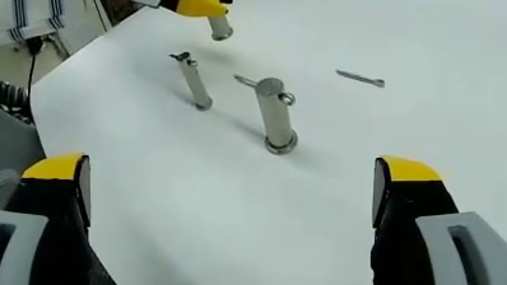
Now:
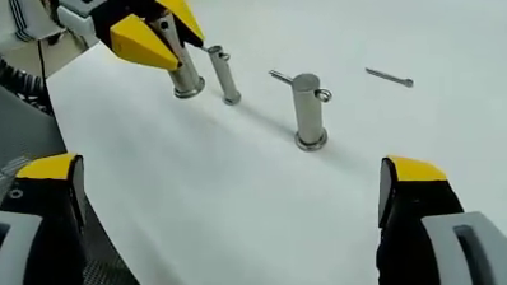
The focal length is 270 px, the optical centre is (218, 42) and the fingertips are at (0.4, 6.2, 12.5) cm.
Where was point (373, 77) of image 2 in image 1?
[343, 78]
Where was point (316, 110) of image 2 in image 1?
[282, 113]
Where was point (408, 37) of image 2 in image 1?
[379, 37]
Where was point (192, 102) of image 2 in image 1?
[166, 108]
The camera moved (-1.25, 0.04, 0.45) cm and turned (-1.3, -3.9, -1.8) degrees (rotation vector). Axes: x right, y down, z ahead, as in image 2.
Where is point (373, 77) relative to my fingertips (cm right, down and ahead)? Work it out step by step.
Same point in image 1: (343, 78)
Lens distortion: too large to triangulate
Depth by eye ≈ 23.4 cm
Right of the camera ≈ 15.3 cm
Down from the camera ≈ 3.4 cm
Offset = (right, down, depth) - fingertips = (15.3, 3.4, 23.4) - (0.4, 6.2, 12.5) = (14.9, -2.8, 10.9) cm
Between the fingers? no
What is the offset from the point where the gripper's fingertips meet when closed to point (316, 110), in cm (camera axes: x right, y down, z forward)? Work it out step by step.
Same point in image 1: (282, 113)
Lens distortion: too large to triangulate
Depth by eye ≈ 17.3 cm
Right of the camera ≈ 6.7 cm
Down from the camera ≈ 4.7 cm
Offset = (right, down, depth) - fingertips = (6.7, 4.7, 17.3) - (0.4, 6.2, 12.5) = (6.3, -1.5, 4.8) cm
Between the fingers? no
